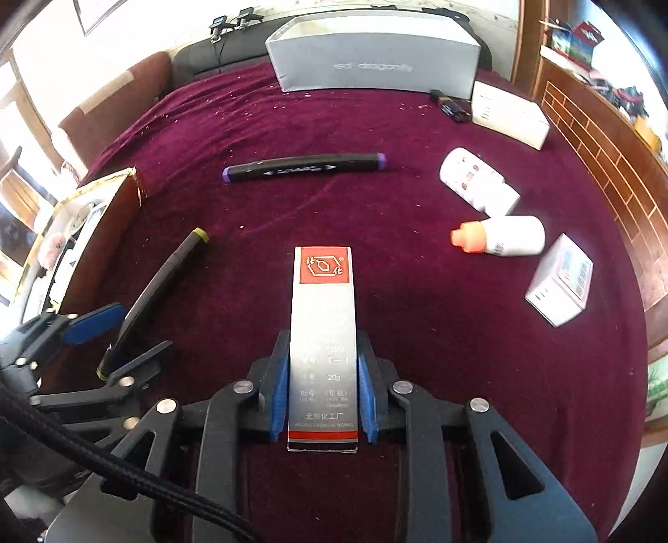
[request] Looking at the picture, what's the actual width of the red label seen at (323, 265) in millimeters?
[reply] roughly 22 millimeters
[request] From this vantage point, how far off is the red label seen at (323, 265) in millimeters?
[reply] roughly 119 millimeters
[request] Between the red label seen at (323, 265) and the orange cap seen at (471, 238), what's the distance in millimeters?
[reply] roughly 103 millimeters
